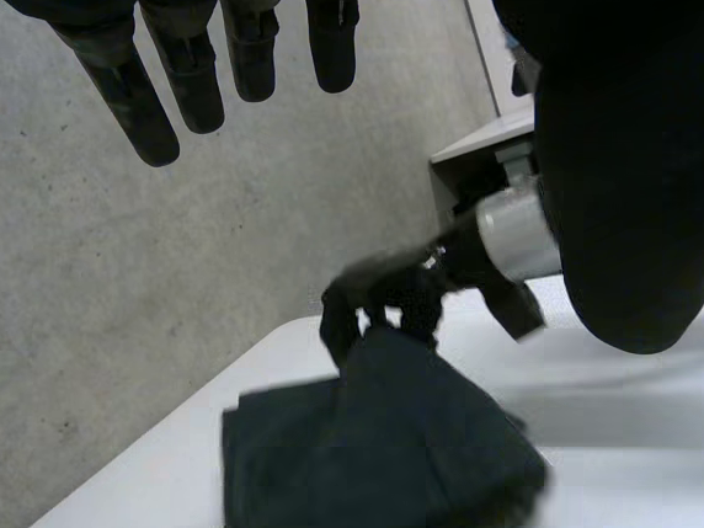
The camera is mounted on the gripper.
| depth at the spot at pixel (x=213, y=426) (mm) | 631 |
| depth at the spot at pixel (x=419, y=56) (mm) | 1819 |
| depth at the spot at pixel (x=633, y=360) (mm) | 441 |
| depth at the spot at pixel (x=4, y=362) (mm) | 571 |
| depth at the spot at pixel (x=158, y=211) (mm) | 786 |
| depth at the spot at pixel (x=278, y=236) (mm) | 1016 |
